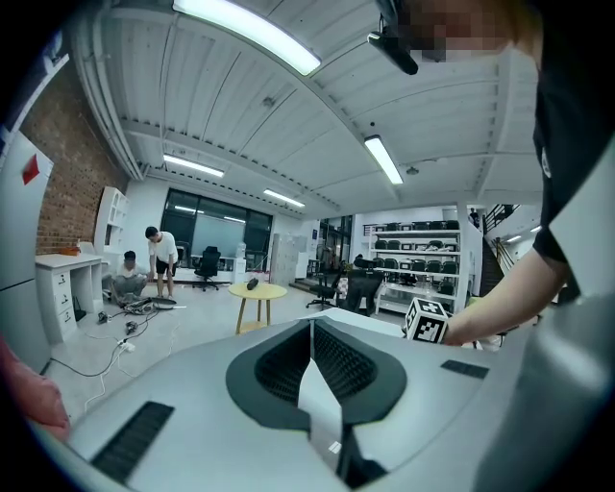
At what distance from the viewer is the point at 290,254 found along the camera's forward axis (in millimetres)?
5251

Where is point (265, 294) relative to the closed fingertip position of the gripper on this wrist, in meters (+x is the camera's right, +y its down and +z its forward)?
(-0.439, 0.392, 1.211)

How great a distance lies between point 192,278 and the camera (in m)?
3.320

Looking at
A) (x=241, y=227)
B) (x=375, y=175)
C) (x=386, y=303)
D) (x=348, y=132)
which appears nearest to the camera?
(x=348, y=132)

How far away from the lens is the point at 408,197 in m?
3.276

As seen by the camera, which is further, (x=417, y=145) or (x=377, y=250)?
(x=377, y=250)

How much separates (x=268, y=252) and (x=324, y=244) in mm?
2215

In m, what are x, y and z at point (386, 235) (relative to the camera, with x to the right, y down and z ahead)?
(1.948, -0.309, 3.492)

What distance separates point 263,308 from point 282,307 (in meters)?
0.437

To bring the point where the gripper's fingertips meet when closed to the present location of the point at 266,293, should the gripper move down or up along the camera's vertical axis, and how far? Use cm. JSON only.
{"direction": "down", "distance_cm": 39.4}

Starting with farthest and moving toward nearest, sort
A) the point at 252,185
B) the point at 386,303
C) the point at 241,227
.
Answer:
the point at 241,227
the point at 252,185
the point at 386,303

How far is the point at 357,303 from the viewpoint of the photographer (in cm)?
192.2

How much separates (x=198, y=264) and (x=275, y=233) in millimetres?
2667

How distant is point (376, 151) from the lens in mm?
1624

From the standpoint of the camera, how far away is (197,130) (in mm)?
1619

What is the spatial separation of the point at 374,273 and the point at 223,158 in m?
3.224

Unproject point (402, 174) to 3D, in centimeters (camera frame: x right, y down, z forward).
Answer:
(182.5, -147.5, 245.8)

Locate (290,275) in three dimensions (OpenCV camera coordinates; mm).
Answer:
(-740, 1006, 5247)

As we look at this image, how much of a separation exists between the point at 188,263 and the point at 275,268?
2681mm

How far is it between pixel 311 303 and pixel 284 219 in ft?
10.826

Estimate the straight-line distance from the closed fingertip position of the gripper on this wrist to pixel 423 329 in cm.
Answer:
25.8

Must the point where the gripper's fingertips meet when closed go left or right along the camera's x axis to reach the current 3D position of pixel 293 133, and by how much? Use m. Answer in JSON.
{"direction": "left", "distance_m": 0.273}

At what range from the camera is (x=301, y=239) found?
5.563 meters

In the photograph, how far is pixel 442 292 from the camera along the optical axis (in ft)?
7.533

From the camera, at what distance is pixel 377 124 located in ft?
4.923

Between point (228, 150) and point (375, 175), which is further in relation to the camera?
point (375, 175)
